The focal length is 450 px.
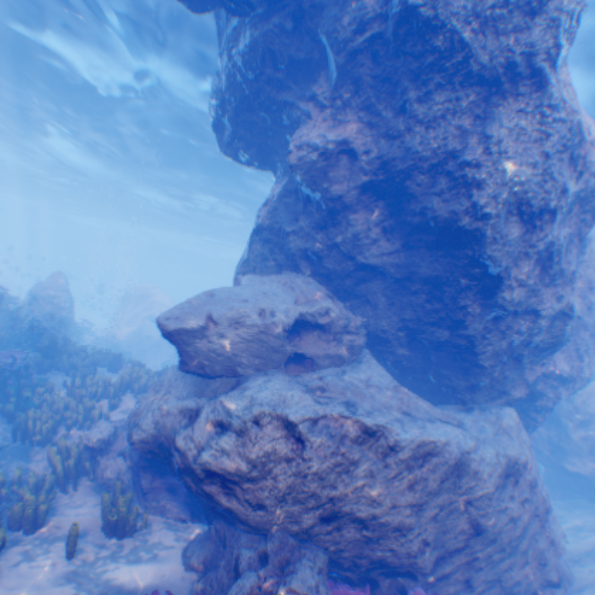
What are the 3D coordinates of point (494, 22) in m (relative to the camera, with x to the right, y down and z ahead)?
(2.95, -4.11, 7.39)

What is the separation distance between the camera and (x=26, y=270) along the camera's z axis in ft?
184

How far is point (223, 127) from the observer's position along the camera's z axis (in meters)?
10.9

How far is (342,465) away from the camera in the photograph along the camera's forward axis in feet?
20.9

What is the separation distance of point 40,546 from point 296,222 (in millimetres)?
7704

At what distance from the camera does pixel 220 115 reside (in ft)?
34.9

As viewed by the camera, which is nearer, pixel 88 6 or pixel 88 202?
pixel 88 6

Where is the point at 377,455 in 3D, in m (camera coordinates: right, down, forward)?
(1.15, 2.33, 6.56)

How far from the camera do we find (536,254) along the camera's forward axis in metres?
8.43

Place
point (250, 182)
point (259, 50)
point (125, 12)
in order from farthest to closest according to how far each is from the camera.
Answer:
point (250, 182) > point (125, 12) > point (259, 50)

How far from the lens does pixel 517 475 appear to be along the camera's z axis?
26.9 feet

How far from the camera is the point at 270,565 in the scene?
5797mm

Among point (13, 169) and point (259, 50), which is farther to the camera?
point (13, 169)

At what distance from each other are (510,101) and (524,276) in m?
2.91

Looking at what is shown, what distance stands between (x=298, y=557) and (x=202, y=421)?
2.37 m

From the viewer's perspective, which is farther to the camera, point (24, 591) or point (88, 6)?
point (88, 6)

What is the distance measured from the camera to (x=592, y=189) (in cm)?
896

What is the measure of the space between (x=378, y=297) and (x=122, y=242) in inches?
2659

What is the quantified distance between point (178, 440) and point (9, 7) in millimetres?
16483

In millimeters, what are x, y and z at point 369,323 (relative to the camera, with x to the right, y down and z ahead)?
(1575, 607, 10137)

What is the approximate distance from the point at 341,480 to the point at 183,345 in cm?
371

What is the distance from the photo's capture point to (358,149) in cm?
875

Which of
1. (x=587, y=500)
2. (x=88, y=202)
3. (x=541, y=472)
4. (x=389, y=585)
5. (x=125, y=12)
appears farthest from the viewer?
(x=88, y=202)
